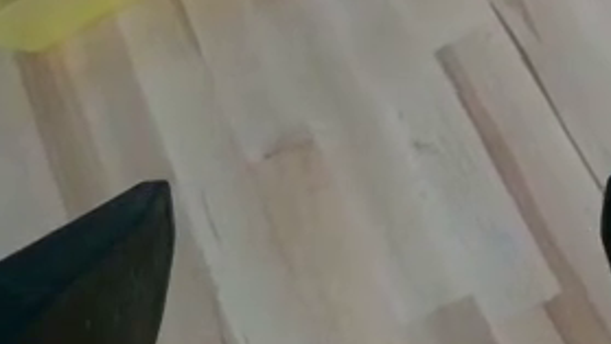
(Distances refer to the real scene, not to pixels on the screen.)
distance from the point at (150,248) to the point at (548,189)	33.5cm
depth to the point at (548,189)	39.2cm
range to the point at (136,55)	47.7cm
